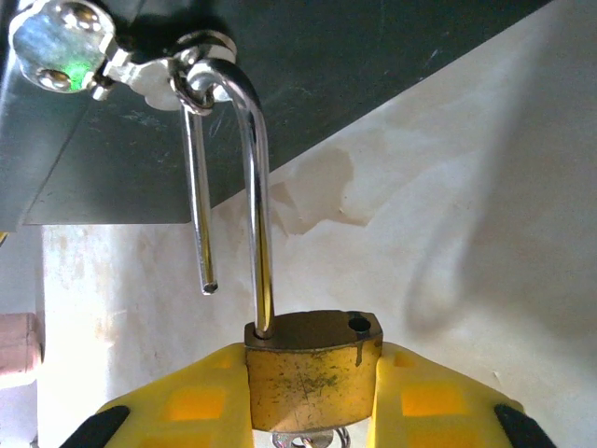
Query: Quick one: depth of the padlock at (312, 373)? (in centimetres) Round it. Answer in JSON.
Result: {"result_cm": 8}
Query: Can you tell how far the point at (3, 110) is from the camera? (in centimetres) Round it. Answer in JSON.
Result: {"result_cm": 8}
Query: Out of the point at (508, 33) and the point at (131, 171), which one is the farther away? Answer in JSON.
Result: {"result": "point at (131, 171)"}
Query: Looking at this photo, what's the depth of the point at (213, 72)? (in centimetres) Round it. Answer in JSON.
Result: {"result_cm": 6}
Query: From the shackle at (259, 187), how far is the point at (517, 111)? (in centimetres) Round it. Answer in JSON.
Result: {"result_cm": 6}
Query: At what distance from the camera does the point at (178, 166) appear? (in centimetres) Round it. Answer in JSON.
Result: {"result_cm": 12}
Query: Judging from the image, how far is the point at (3, 110) from the padlock at (312, 373)? (in centimetres) Round it. Answer in JSON.
Result: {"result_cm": 8}
Query: What depth would a depth sensor at the camera report for the shackle at (259, 187)? (in centimetres) Round it. Answer in JSON.
Result: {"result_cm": 7}
